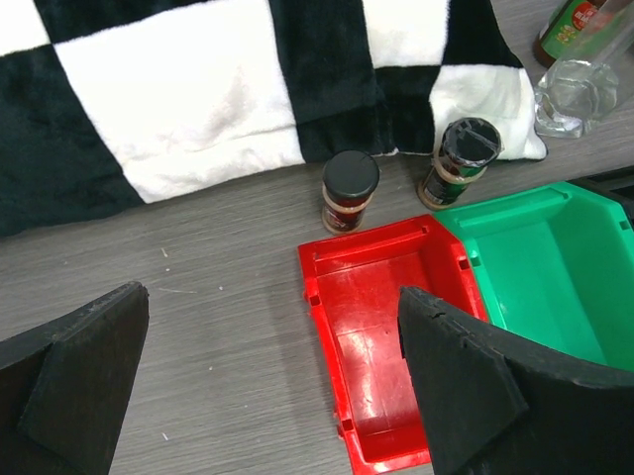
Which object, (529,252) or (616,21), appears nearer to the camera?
(616,21)

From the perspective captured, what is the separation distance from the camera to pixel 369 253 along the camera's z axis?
0.373 metres

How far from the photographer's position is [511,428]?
80mm

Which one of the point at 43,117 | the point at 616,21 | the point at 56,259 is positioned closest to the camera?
the point at 43,117

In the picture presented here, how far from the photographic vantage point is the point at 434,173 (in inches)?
14.27

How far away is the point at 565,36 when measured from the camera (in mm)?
421

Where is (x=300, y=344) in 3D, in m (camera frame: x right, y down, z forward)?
(-0.016, 0.097, 0.385)

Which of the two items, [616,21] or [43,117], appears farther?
[616,21]

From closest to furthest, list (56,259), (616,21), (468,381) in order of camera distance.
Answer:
(468,381), (616,21), (56,259)

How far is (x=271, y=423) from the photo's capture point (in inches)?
14.46

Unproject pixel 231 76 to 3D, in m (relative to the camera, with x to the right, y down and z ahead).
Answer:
(-0.061, -0.114, 0.299)

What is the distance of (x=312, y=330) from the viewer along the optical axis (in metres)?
0.388

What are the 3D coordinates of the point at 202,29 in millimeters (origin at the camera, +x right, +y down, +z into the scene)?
(-77, -139, 279)

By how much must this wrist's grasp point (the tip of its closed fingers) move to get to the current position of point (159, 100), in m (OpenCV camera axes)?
(-0.097, -0.117, 0.149)

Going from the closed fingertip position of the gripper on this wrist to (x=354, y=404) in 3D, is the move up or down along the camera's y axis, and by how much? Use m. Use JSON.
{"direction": "down", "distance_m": 0.124}

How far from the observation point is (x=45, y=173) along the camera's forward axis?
31.5 cm

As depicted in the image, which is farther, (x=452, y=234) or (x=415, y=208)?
(x=415, y=208)

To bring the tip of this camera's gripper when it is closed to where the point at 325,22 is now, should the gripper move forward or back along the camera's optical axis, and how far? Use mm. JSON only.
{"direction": "forward", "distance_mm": 141}

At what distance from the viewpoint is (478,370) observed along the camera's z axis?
93 millimetres

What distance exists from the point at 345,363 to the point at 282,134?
0.668ft

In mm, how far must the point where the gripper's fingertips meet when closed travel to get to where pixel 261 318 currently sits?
251

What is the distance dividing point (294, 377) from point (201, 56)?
0.270m

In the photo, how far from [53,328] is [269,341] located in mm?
301

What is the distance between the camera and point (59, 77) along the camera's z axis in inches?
10.70

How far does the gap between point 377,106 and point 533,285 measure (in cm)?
21.3

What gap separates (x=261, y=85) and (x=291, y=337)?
8.52 inches
